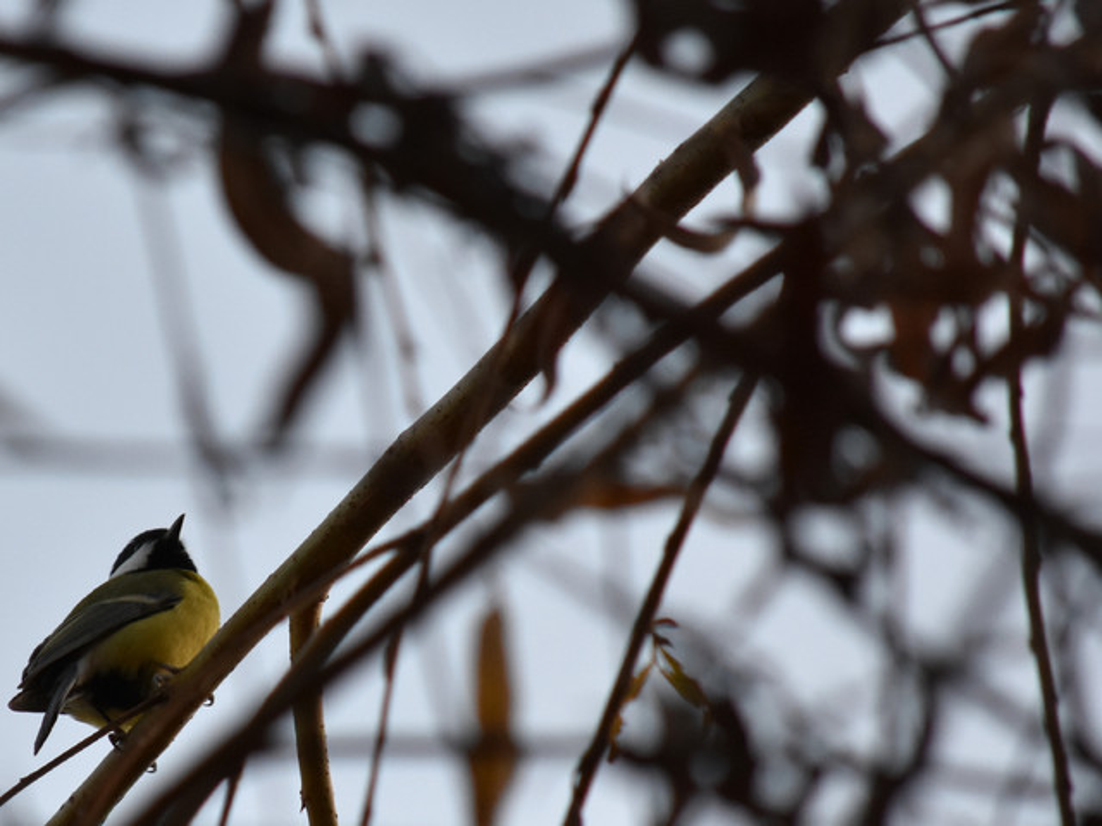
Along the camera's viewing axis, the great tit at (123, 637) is 82.3 cm out.
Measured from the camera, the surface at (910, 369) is 44.7 cm away.
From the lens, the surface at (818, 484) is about 39.3 cm away.
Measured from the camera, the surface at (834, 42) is 40.5 cm away.
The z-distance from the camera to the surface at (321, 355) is 40.5 cm.
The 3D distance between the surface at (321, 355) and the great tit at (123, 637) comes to 44.8 cm.
